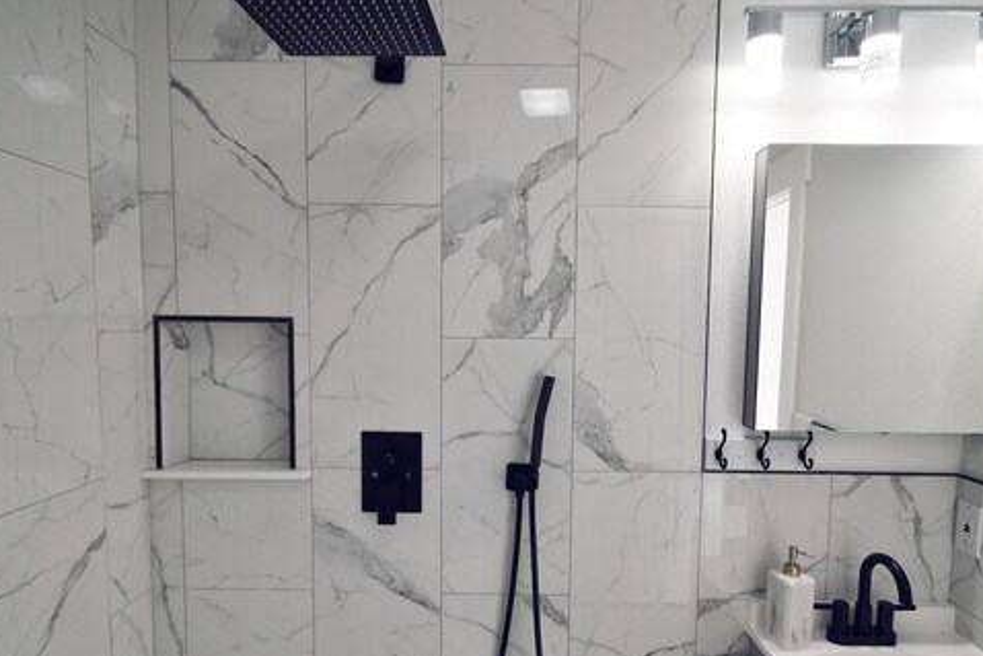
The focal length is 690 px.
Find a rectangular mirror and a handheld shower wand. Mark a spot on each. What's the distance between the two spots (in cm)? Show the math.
Rectangular mirror: at (877, 286), depth: about 143.0 cm
Handheld shower wand: at (527, 498), depth: about 146.4 cm
Gap across the image: about 84.6 cm
Depth gap = 146.4 - 143.0 = 3.4 cm
Distance = sqrt(gap across the image^2 + depth gap^2) = sqrt(84.6^2 + 3.4^2) = 84.7 cm
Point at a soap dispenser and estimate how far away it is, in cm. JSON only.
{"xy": [790, 603], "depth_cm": 137.9}
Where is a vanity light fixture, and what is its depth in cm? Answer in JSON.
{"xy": [872, 42], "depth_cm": 135.5}
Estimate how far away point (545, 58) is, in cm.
140.8
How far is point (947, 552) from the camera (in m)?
1.480
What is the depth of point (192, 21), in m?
1.400
